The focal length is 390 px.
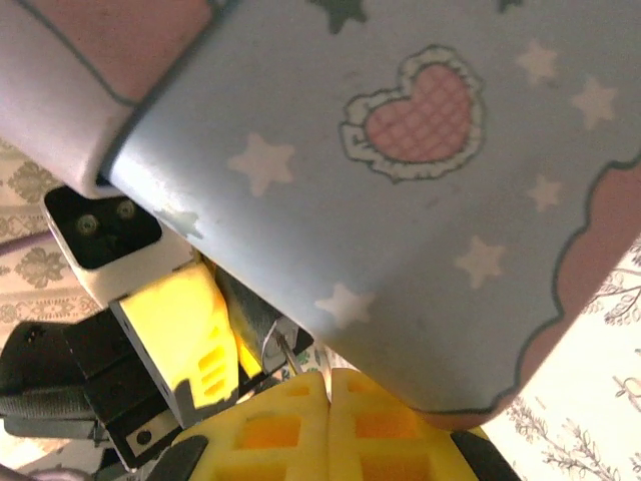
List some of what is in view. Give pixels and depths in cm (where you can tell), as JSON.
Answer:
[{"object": "tin box", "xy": [401, 200], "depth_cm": 5.4}, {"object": "key", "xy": [285, 353]}]

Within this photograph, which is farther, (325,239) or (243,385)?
(243,385)

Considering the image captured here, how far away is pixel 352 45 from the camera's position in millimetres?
52

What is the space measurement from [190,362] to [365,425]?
2.84 inches

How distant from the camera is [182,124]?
0.053 m

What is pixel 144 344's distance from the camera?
0.125 metres

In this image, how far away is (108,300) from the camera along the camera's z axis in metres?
0.191

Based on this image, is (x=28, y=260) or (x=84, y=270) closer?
(x=84, y=270)

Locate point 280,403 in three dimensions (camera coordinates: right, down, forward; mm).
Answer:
(-8, 31, 74)

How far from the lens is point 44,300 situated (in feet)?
2.114

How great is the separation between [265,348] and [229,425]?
0.171 ft

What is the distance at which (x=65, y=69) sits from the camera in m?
0.050

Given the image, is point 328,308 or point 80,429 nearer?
point 328,308

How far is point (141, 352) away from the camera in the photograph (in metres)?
0.136

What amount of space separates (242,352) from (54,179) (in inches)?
26.23

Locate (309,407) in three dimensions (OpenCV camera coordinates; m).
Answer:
(-0.002, 0.031, 0.072)

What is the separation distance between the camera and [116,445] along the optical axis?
6.45 inches
